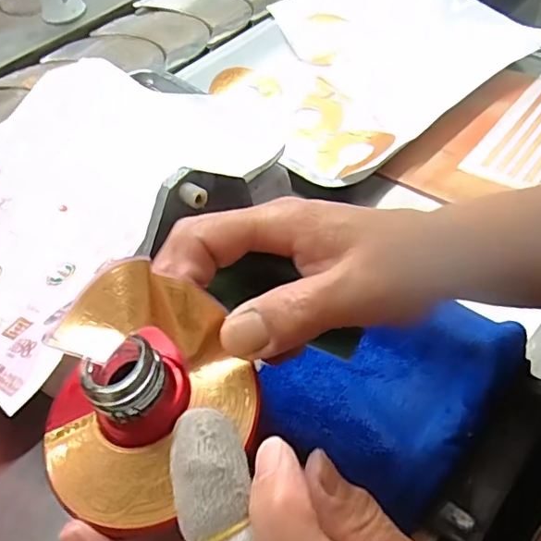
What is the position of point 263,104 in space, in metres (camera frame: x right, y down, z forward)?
(-0.008, -0.191, 0.589)

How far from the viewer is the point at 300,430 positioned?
12.44 inches

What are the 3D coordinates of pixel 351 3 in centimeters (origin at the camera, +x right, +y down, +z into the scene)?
(11.0, -36.1, 67.8)

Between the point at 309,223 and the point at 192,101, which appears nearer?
the point at 309,223

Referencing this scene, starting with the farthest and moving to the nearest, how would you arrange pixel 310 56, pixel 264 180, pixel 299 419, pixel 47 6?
pixel 47 6, pixel 310 56, pixel 264 180, pixel 299 419

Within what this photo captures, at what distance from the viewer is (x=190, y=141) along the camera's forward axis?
511 millimetres

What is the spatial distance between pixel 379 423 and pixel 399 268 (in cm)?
13.3

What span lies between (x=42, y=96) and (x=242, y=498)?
535 millimetres

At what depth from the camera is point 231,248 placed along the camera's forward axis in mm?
218

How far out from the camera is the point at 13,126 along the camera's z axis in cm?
55.1

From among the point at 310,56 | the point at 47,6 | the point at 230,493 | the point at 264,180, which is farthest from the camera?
the point at 47,6

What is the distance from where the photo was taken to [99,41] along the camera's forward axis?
0.709m

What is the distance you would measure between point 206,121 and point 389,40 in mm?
278

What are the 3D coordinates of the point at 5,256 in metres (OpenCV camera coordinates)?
(-0.224, -0.014, 0.459)

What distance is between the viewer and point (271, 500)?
166 millimetres

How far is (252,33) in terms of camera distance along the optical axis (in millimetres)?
649

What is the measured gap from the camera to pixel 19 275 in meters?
0.444

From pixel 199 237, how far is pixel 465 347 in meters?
0.202

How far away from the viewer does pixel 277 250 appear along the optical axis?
0.723ft

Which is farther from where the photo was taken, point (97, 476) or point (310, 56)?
point (310, 56)

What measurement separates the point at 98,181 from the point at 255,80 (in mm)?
238

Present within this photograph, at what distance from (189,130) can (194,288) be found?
33.7 cm

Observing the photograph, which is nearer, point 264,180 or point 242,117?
point 264,180
